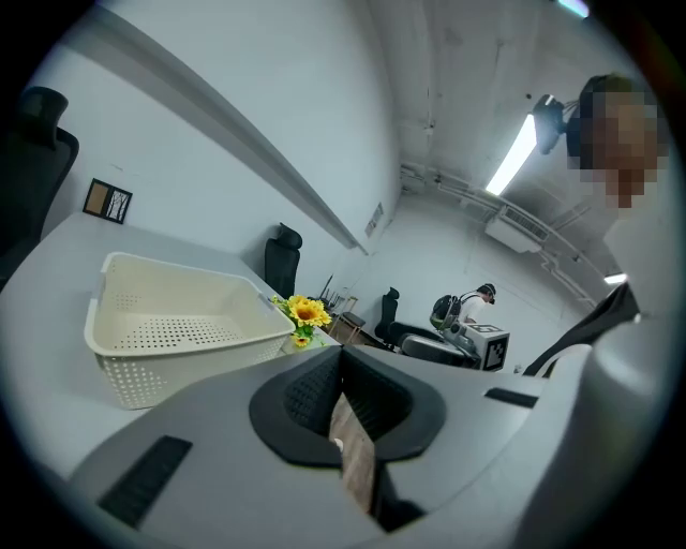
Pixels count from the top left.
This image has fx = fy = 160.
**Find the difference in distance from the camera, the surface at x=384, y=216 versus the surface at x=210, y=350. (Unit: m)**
Depth difference is 2.53 m.

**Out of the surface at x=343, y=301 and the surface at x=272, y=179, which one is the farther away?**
It would be the surface at x=343, y=301.

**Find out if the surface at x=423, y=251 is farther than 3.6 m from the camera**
no

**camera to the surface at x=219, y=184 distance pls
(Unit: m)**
Depth: 0.71 m.

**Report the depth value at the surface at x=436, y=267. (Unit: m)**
The surface at x=436, y=267 sits about 2.57 m away.

